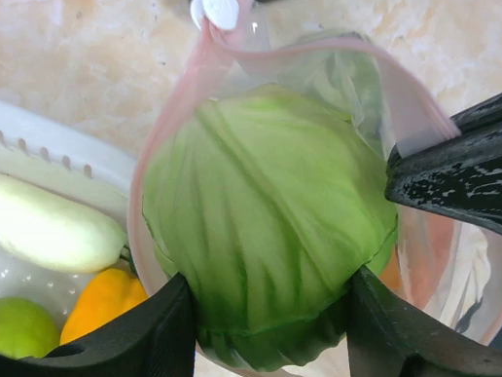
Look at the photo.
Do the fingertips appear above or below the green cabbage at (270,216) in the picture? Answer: below
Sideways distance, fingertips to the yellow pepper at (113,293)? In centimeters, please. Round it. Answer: left 11 centimeters
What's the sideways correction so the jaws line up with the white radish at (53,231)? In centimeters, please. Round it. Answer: left 16 centimeters
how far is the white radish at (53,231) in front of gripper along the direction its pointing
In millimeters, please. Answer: 101 millimeters
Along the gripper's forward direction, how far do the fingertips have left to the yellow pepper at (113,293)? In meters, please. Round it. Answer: 0.07 meters
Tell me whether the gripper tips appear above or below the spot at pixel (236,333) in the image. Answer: above
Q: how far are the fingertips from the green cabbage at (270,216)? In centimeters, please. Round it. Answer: 4 centimeters
